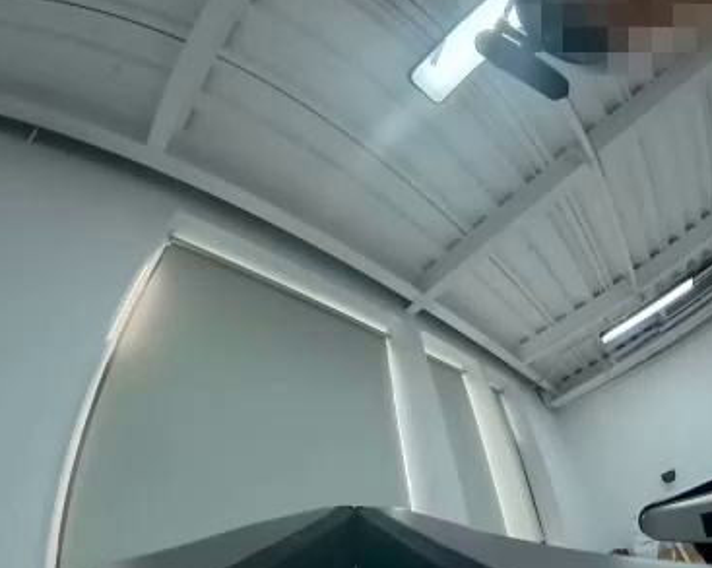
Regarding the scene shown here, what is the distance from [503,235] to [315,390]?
1.589 metres

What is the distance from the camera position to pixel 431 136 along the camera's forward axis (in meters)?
1.659

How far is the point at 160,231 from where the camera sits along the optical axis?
1277mm

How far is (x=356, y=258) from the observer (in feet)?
6.288

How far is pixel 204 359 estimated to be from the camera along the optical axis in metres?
1.140

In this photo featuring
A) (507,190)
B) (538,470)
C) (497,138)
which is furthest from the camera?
(538,470)

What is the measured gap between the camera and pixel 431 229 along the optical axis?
2081 mm

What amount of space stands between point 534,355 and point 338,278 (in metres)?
2.581

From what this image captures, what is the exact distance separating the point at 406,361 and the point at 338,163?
1.343m

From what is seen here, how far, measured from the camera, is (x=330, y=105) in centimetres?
150.3

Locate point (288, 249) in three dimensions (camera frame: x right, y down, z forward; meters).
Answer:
(-0.411, -0.220, 1.809)

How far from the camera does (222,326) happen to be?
1.323m

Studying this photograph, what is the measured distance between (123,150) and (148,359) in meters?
1.078

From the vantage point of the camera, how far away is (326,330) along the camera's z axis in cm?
182.1

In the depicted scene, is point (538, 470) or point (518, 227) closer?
point (518, 227)

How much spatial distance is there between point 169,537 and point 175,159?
5.336ft

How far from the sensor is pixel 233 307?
1454 mm

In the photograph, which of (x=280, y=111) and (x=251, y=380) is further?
(x=280, y=111)

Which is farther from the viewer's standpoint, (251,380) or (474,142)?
(474,142)

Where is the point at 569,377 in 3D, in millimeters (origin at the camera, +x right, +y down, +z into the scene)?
(3437, 1317, 3872)

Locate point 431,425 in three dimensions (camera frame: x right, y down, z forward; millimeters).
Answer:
(458, 830, 1563)

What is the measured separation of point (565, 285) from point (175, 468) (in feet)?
10.939

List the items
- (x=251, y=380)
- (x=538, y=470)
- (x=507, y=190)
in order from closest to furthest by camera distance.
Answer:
(x=251, y=380) < (x=507, y=190) < (x=538, y=470)
